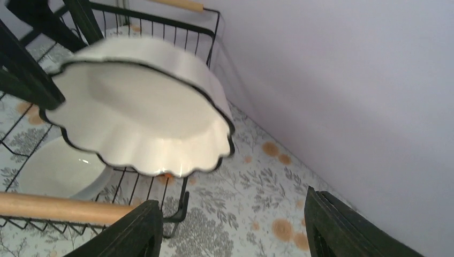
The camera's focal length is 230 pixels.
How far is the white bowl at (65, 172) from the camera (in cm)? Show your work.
Actual span ≈ 12.4 cm
Opposite edges: (25, 163), (112, 172)
Span in the image = √((112 - 25)² + (172 - 163)²) = 87 px
Distance from the camera = focal length × actual span / span in the image = 230 × 12.4 / 87 = 32.8 cm
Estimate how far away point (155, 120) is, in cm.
21.1
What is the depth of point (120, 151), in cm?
21.2
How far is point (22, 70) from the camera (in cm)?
12.0
